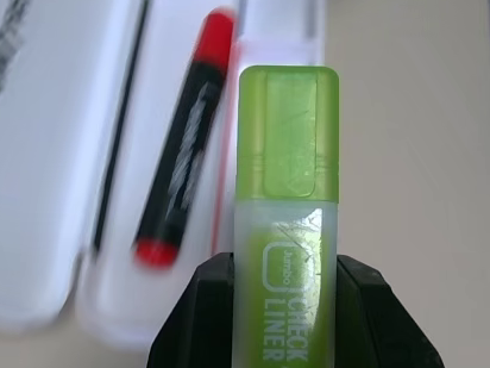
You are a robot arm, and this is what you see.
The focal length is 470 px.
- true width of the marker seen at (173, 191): 16 millimeters
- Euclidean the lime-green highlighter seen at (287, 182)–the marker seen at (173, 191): 89 millimeters
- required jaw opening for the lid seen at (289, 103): 24 millimeters
